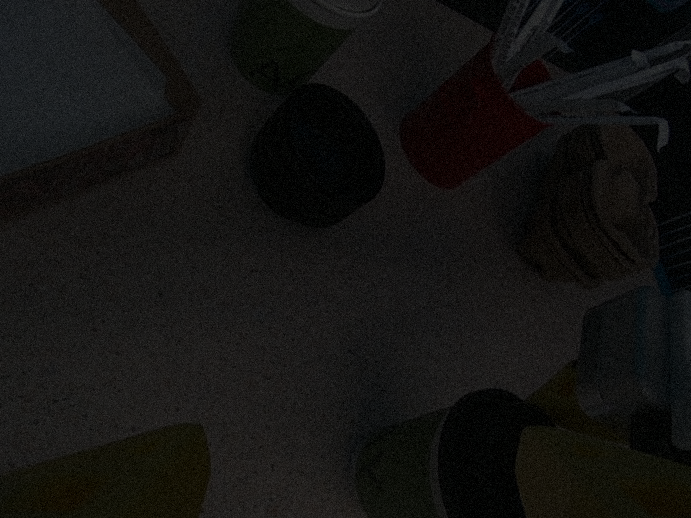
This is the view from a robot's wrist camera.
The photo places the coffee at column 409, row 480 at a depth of 24 cm.
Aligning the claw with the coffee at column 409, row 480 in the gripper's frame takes 3 cm to the right and 13 cm down.
